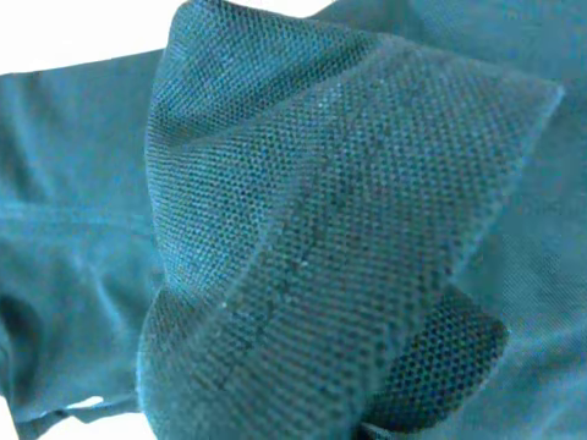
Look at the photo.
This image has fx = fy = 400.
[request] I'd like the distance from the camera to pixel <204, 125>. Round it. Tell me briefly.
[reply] The distance from the camera to pixel <204, 125> is 0.09 metres.
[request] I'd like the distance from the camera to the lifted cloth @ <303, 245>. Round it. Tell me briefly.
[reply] The distance from the camera to the lifted cloth @ <303, 245> is 0.07 metres.
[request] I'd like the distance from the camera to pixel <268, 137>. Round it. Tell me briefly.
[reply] The distance from the camera to pixel <268, 137> is 0.08 metres.
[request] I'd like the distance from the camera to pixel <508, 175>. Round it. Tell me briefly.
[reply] The distance from the camera to pixel <508, 175> is 0.07 metres.
